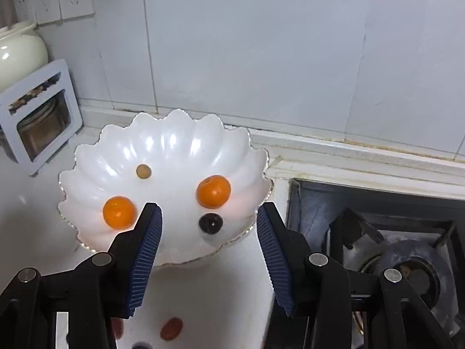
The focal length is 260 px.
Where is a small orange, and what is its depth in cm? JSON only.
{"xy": [213, 192], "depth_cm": 33.5}
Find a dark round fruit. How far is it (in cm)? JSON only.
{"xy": [211, 222], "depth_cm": 30.8}
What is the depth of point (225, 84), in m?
0.419
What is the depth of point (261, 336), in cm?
21.3
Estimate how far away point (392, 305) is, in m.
0.049
